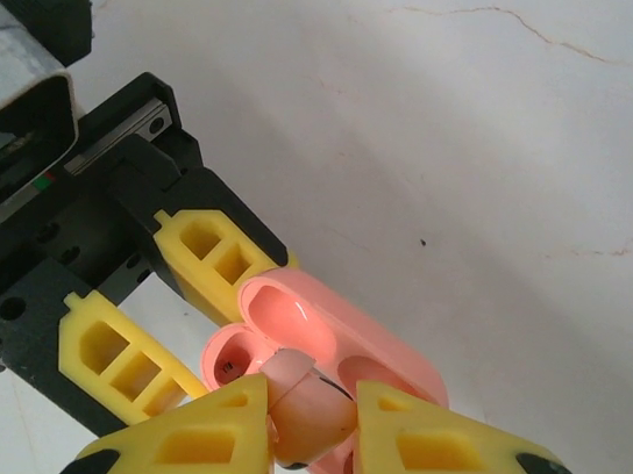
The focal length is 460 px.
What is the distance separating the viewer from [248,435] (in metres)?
0.068

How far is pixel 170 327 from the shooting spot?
24.2 cm

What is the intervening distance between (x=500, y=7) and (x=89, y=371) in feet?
0.937

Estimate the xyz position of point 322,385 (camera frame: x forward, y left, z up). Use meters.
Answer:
(0.086, -0.001, -0.028)

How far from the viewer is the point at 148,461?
0.200 ft

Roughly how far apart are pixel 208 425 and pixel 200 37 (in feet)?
0.974

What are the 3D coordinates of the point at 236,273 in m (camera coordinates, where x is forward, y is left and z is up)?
(0.134, 0.024, -0.011)

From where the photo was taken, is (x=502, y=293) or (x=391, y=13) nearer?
(x=502, y=293)

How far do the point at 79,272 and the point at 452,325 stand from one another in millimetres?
159

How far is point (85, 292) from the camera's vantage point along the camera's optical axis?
11.5 cm

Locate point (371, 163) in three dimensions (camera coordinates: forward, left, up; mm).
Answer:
(252, -30, 41)

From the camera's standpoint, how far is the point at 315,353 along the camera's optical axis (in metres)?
0.117

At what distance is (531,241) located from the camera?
221 millimetres

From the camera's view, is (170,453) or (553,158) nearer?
(170,453)

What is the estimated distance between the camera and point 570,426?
0.192 meters

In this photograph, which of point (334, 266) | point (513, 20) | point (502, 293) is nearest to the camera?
point (502, 293)

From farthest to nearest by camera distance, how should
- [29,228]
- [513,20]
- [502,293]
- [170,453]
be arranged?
[513,20]
[502,293]
[29,228]
[170,453]

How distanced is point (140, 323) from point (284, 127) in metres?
0.139

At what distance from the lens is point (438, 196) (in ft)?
0.779

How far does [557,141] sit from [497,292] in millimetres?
87

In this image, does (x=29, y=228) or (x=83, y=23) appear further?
(x=29, y=228)

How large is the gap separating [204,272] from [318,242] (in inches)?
4.74

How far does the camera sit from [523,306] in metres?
0.212
